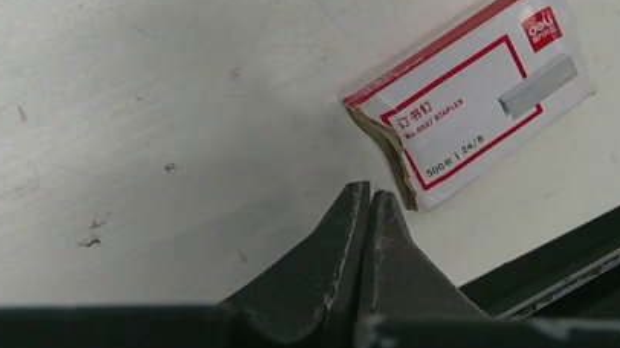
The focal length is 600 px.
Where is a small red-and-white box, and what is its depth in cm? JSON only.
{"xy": [504, 72], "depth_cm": 16.8}
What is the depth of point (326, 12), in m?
0.158
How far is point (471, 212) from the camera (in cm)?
19.0
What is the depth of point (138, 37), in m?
0.144
